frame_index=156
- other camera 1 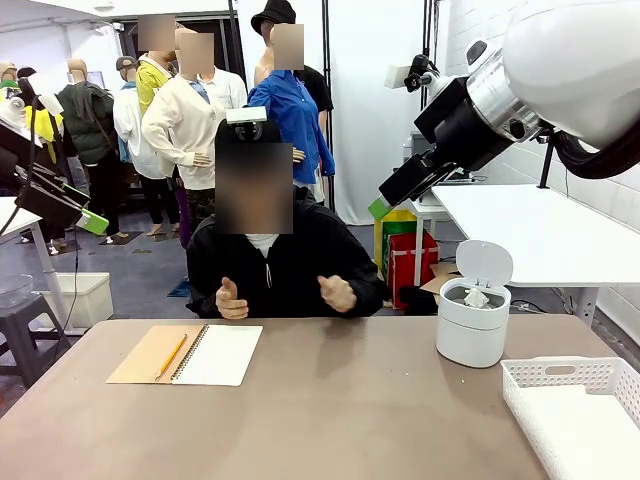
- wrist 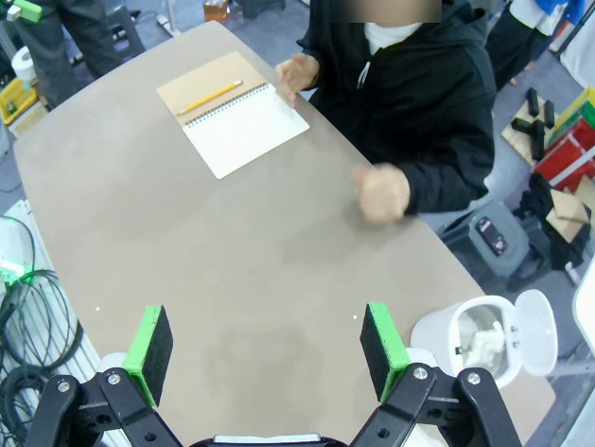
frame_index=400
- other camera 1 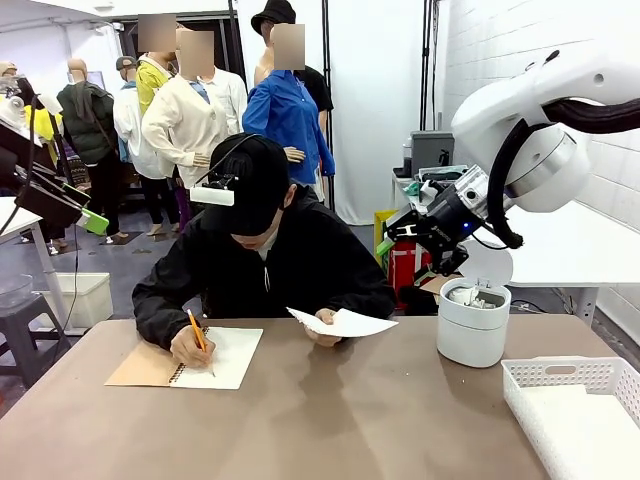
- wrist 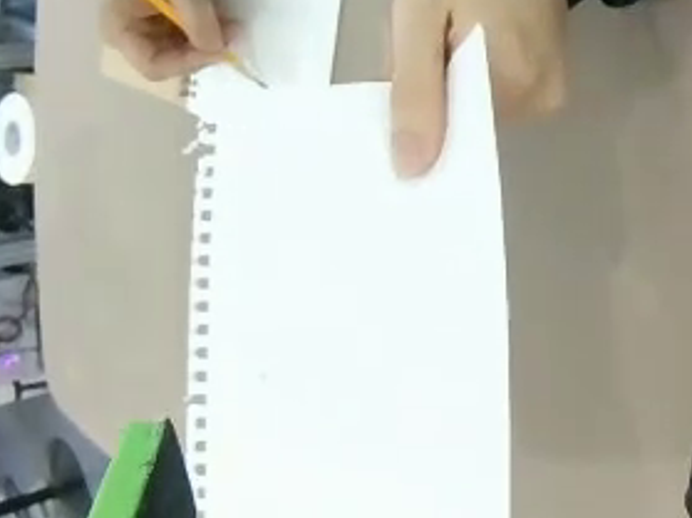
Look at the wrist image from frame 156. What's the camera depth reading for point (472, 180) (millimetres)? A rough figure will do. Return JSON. {"value_mm": 559}
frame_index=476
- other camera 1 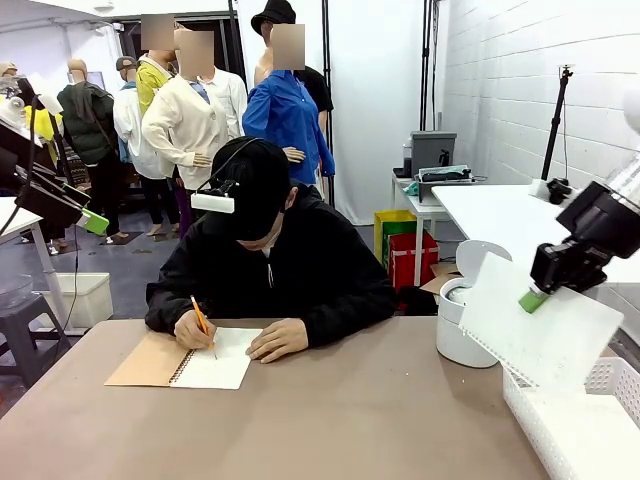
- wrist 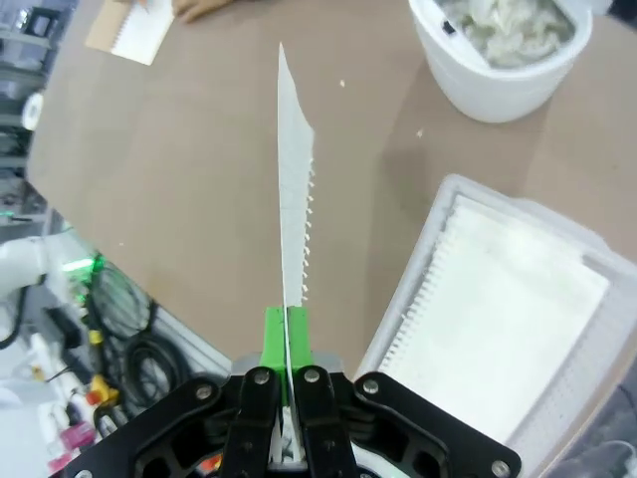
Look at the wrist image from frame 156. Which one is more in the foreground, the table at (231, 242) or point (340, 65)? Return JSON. {"value": "table at (231, 242)"}
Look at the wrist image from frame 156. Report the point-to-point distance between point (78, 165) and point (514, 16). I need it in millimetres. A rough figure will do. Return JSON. {"value_mm": 1784}
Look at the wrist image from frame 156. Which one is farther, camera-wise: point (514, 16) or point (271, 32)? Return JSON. {"value": "point (271, 32)"}
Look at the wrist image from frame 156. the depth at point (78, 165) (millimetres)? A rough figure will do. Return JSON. {"value_mm": 584}
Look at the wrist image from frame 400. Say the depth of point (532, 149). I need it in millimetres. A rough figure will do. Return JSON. {"value_mm": 408}
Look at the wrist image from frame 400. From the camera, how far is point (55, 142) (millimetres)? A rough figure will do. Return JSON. {"value_mm": 796}
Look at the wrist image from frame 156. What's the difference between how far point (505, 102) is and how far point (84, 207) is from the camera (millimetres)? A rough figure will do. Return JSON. {"value_mm": 1471}
